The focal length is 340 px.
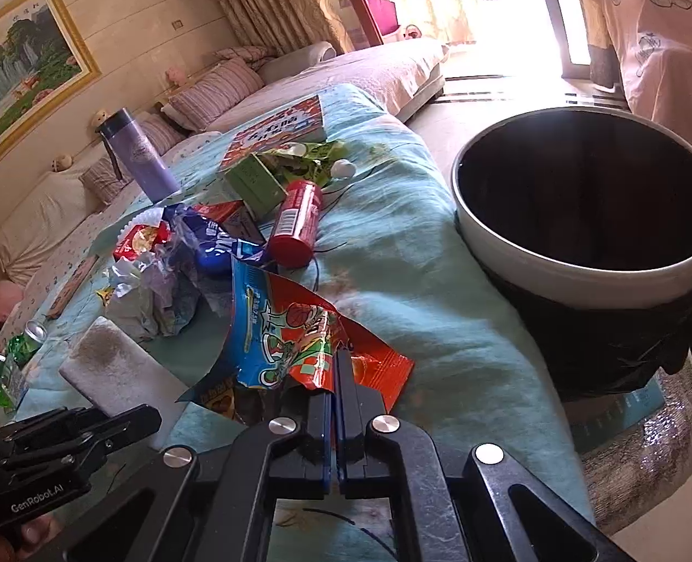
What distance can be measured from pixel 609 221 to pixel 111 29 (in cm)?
302.6

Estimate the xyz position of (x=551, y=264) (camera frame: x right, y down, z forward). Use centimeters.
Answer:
(9.2, -0.7, 13.1)

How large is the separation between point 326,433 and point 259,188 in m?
0.22

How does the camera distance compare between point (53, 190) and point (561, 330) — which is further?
point (53, 190)

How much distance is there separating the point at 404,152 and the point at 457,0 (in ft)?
11.49

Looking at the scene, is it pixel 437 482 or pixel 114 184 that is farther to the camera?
pixel 114 184

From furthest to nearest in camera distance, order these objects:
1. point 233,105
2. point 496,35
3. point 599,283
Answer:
1. point 496,35
2. point 233,105
3. point 599,283

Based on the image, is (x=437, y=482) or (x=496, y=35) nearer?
(x=437, y=482)

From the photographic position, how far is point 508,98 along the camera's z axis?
149.5cm

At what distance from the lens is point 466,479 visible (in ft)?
0.22

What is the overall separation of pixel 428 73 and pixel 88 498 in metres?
1.97

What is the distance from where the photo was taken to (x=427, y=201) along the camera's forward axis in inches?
8.81

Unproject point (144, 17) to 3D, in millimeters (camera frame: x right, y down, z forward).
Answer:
(-1572, -2103, 1697)

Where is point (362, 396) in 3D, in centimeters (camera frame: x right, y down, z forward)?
(0.5, 3.4, 9.5)

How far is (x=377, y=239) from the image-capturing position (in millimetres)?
221

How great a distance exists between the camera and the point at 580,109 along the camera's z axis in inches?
8.36

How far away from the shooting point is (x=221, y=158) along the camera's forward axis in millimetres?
591

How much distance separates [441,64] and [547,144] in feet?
6.36

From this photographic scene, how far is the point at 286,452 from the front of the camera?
7.5 centimetres

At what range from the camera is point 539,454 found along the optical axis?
9.7cm

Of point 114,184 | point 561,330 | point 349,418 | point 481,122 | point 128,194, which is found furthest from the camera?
point 114,184

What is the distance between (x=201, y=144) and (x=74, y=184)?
38.64 inches

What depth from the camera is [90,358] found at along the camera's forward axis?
0.14 meters
